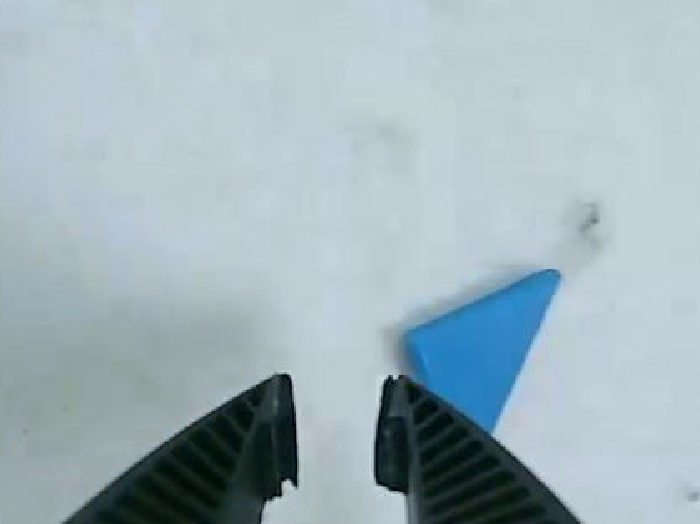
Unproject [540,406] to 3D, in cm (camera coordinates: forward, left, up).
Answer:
(18.1, -4.5, -3.4)

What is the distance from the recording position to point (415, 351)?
0.172 metres

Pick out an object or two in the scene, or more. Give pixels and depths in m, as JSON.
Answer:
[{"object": "blue triangle", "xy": [480, 344], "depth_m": 0.171}]

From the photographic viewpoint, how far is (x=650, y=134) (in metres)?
0.173

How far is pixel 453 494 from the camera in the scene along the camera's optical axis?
10.0 cm

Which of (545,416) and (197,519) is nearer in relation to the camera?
(197,519)

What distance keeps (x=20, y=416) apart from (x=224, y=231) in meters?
0.064

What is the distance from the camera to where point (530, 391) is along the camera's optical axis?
0.181m

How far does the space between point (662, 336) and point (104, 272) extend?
0.130 metres

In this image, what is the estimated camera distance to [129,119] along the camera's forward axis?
0.160 m

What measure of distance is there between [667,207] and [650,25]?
4.0cm

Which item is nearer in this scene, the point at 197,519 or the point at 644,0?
the point at 197,519

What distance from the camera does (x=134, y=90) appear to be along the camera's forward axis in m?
0.162

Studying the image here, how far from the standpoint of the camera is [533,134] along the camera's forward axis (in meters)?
0.170

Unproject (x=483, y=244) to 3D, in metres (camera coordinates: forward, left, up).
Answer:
(0.173, -0.030, 0.004)

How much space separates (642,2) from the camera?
0.167 metres

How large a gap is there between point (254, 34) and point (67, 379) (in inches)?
3.44
